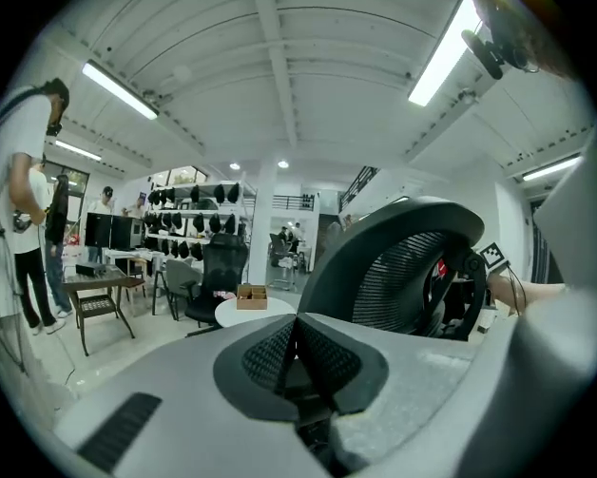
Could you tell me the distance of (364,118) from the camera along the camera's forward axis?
5.095ft

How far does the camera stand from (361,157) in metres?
2.245

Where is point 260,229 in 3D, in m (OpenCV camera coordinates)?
(-0.597, -0.152, 2.238)

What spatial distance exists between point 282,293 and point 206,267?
1.287 m

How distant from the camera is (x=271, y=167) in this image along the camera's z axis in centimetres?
231.3

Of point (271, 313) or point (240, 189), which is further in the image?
point (240, 189)

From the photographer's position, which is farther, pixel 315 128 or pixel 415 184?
pixel 415 184

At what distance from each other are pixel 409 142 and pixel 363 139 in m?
0.766

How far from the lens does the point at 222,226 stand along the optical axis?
72.25 inches

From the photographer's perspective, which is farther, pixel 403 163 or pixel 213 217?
pixel 403 163

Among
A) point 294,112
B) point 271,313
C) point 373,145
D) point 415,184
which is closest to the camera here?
point 271,313

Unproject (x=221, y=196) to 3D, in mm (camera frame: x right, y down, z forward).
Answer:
(-1028, -581, 1760)

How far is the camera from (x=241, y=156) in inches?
93.01

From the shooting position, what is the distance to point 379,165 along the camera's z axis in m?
2.246

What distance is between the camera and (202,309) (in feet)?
3.479

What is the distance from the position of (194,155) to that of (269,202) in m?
2.053

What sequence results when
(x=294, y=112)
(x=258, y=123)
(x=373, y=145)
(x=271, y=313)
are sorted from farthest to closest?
(x=373, y=145) → (x=258, y=123) → (x=294, y=112) → (x=271, y=313)

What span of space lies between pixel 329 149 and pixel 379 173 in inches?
60.11

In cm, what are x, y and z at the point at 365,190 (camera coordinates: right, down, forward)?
(203.1, -147.4, 402.7)

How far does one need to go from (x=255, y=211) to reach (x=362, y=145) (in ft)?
7.147

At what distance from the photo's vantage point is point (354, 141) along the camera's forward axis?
2.078 m

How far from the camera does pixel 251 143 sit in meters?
2.335

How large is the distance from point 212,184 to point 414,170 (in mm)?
3432
